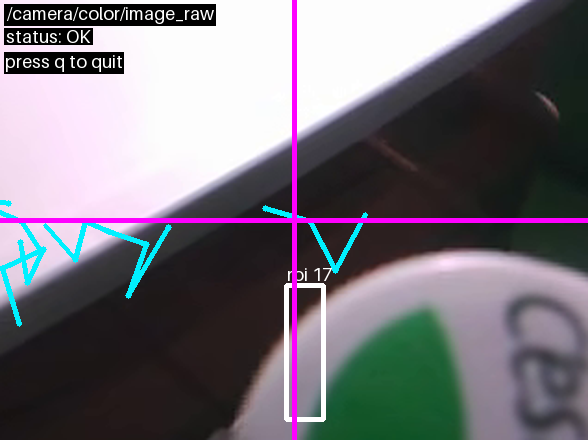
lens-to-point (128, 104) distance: 24.5 cm
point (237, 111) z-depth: 24.6 cm
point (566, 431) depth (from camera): 6.4 cm
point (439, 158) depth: 39.4 cm
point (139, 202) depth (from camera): 22.0 cm
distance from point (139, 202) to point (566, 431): 16.7 cm
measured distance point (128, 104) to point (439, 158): 18.3 cm
